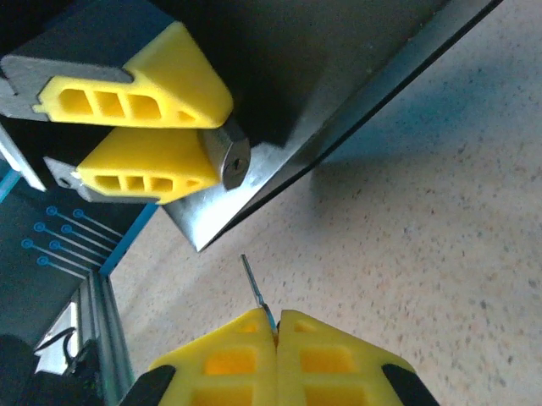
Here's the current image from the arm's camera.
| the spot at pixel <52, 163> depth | 143 millimeters |
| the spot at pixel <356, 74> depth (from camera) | 117 millimeters |
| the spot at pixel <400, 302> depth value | 218 millimeters |
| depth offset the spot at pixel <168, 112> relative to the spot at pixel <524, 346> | -45 millimeters |
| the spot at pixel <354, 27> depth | 110 millimeters |
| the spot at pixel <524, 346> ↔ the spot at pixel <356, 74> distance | 159 millimeters |
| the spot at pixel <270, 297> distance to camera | 299 millimeters |
